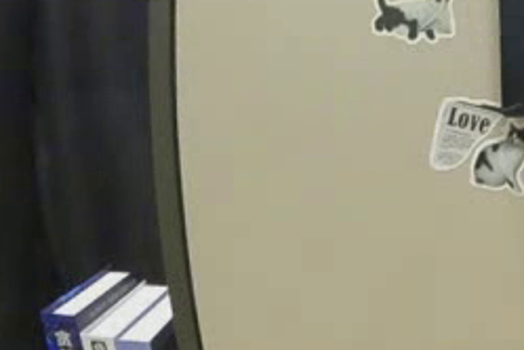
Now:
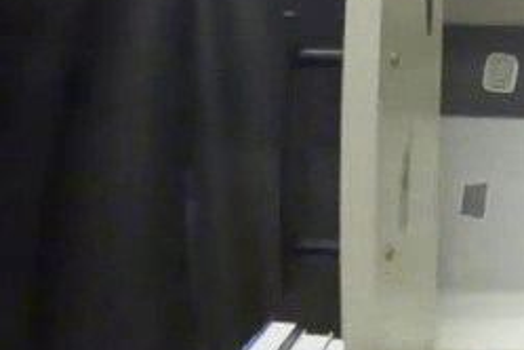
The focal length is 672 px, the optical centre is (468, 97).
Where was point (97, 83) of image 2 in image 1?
out of view
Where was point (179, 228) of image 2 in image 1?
[34, 178]
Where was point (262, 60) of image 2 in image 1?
out of view
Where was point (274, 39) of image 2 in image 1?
out of view
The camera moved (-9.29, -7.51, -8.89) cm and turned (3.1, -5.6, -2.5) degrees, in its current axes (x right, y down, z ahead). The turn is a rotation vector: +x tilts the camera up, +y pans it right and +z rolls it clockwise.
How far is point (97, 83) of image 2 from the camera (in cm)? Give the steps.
Match in image 1: out of view, so can't triangulate
Depth ≈ 74.8 cm
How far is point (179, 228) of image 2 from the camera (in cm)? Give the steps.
Match in image 1: (34, 178)
Lens distortion: too large to triangulate
Depth ≈ 90.4 cm
